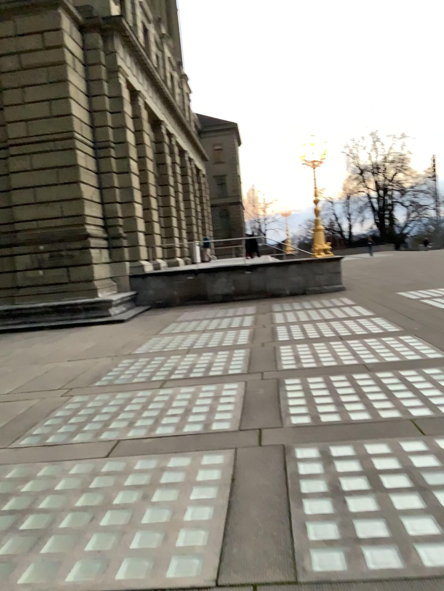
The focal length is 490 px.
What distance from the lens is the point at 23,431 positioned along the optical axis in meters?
4.89

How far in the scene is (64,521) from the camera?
317cm

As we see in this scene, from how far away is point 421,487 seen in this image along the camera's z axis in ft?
10.3

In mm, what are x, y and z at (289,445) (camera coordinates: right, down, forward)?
(558, 1286, 4055)

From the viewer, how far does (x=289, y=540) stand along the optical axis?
273cm

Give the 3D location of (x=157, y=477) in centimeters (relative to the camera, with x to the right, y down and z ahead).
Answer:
(-48, 141, 370)

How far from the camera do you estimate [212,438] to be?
4359mm

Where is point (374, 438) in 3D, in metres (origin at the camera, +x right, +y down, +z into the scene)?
(1.25, 1.22, 4.02)

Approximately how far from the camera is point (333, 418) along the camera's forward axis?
4676 millimetres

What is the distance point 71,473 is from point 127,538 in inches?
47.1

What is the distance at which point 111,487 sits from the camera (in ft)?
11.8

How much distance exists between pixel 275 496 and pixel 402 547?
2.84 ft

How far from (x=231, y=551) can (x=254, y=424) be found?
199cm

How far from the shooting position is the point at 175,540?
285 cm

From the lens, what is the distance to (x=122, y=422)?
16.0ft
